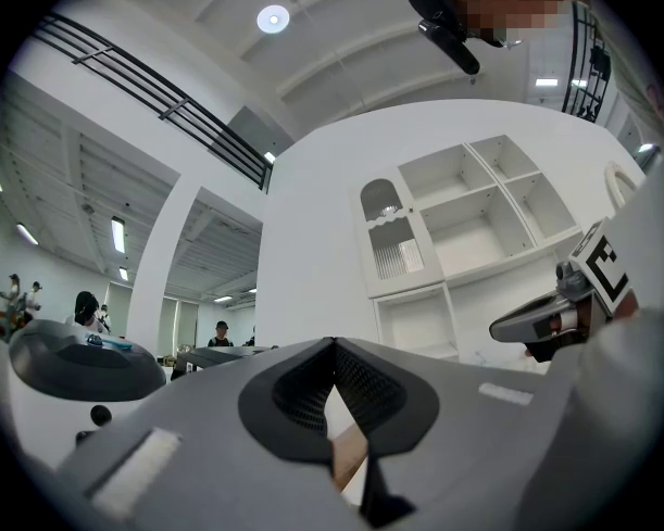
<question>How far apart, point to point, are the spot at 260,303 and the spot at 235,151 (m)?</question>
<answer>2.05 m</answer>
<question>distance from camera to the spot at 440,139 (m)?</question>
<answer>0.88 m</answer>
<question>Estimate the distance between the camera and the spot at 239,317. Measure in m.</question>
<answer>4.78 m</answer>
